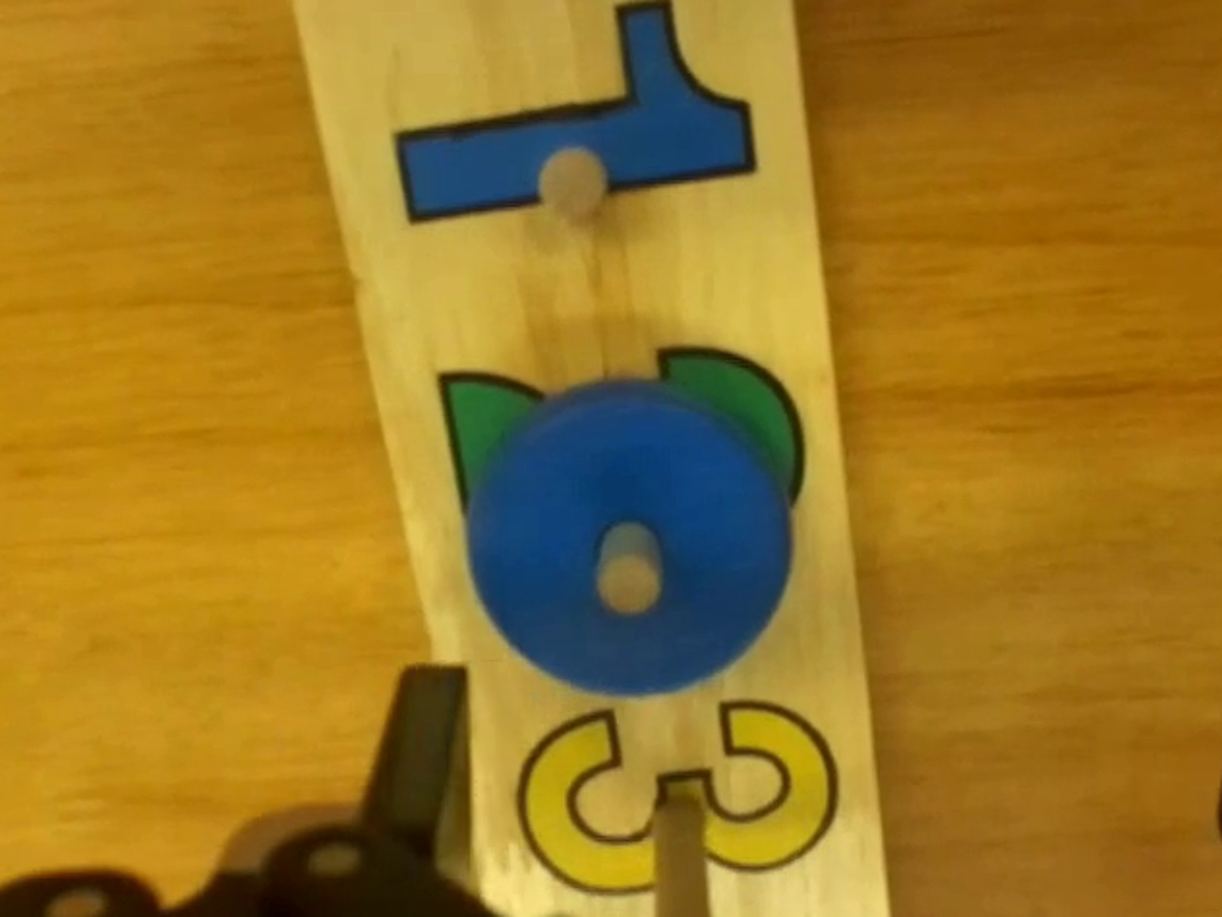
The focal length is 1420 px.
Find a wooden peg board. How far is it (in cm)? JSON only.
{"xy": [476, 43], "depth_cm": 15.6}
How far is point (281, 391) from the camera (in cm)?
18.0
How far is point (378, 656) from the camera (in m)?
0.191
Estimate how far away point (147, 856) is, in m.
0.203
